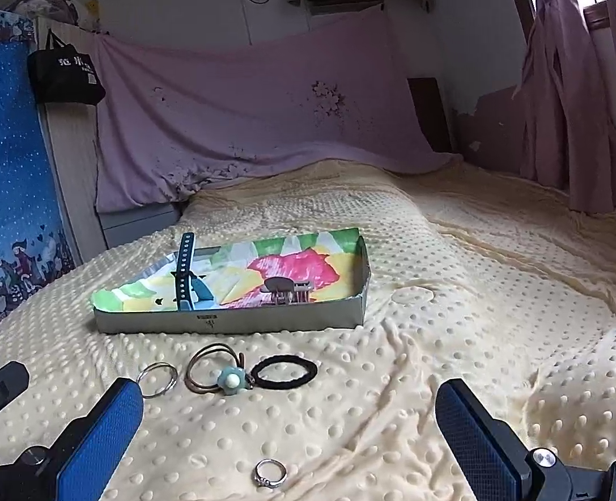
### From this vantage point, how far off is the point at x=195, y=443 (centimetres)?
It's 20.1 cm away.

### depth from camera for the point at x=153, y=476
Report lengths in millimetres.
Estimated at 176 mm.

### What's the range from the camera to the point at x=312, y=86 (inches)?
The point at x=312, y=86 sits about 68.1 in away.

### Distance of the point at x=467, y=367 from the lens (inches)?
About 10.0 in from the camera.

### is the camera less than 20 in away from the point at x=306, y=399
yes

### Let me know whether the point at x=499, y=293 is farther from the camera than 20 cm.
yes

